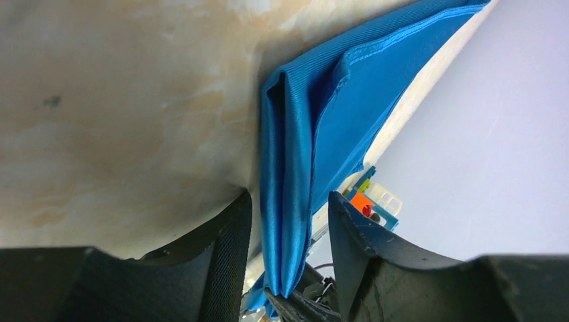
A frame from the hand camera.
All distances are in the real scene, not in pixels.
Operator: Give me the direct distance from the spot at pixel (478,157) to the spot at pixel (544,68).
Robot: around 222 mm
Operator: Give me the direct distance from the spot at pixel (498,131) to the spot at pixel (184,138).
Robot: around 762 mm
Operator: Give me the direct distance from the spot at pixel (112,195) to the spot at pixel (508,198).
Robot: around 797 mm
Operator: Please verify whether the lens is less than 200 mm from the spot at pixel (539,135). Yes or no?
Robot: no
